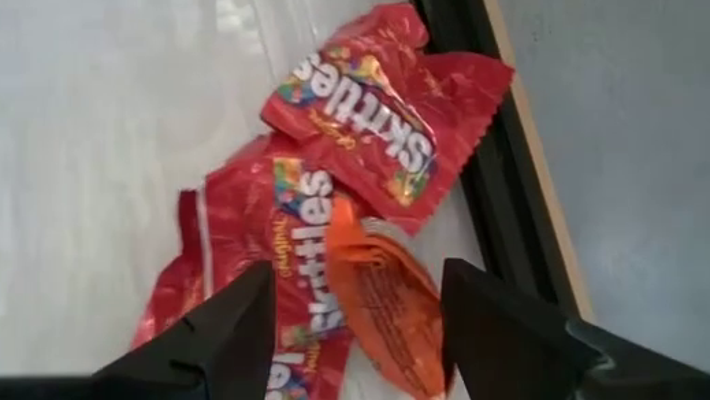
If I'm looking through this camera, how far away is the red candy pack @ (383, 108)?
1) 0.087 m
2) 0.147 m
2)
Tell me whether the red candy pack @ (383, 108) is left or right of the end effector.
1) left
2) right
2)
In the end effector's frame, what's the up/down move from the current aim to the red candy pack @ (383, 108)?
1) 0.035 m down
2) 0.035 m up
2)
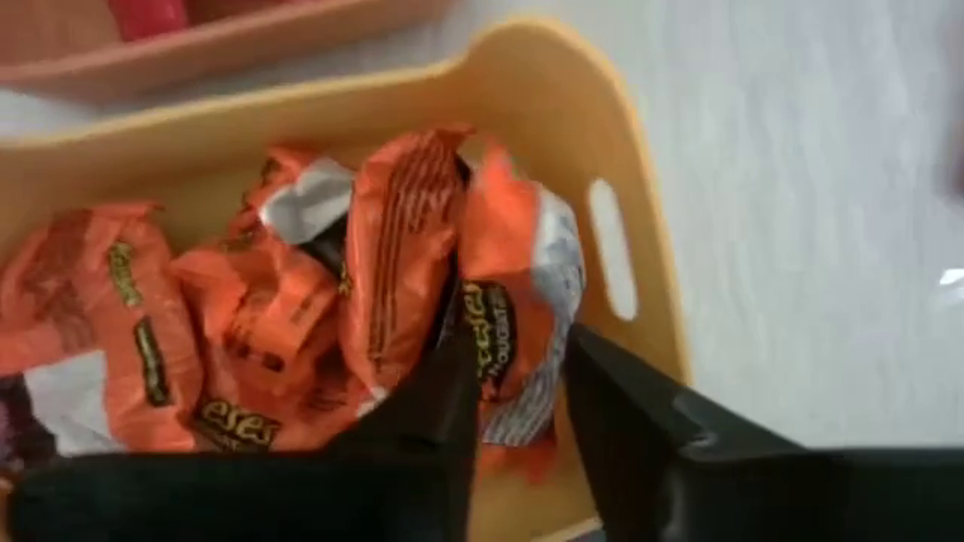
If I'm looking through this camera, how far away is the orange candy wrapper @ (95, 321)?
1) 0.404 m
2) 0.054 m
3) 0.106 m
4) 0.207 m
3)
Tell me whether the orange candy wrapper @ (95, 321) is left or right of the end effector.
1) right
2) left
2)
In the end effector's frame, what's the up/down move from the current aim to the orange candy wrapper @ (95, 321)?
0.008 m up
